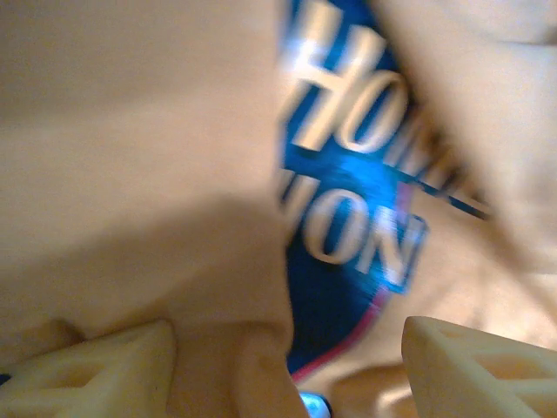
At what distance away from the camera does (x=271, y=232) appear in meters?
0.100

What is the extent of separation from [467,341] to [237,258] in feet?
0.198

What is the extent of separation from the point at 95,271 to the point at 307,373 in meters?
0.073

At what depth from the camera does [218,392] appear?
0.096 metres

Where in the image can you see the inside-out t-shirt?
[130, 131]

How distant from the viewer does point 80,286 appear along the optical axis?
81 millimetres

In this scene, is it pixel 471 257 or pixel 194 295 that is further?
pixel 471 257

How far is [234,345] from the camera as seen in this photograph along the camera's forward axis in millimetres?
99

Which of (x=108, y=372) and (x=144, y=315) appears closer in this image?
(x=108, y=372)

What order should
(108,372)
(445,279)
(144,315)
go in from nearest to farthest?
1. (108,372)
2. (144,315)
3. (445,279)

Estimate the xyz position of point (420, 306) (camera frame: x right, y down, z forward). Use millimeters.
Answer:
(51, 35, 123)

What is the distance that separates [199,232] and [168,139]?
26 mm

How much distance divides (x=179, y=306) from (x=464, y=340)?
71 mm

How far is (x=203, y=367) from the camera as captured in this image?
0.096m

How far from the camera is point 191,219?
0.302ft

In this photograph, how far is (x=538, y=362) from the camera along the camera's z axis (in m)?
0.066

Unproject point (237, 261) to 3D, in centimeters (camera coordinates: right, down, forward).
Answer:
(-1.3, 1.5, 9.7)

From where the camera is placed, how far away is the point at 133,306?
0.088 meters
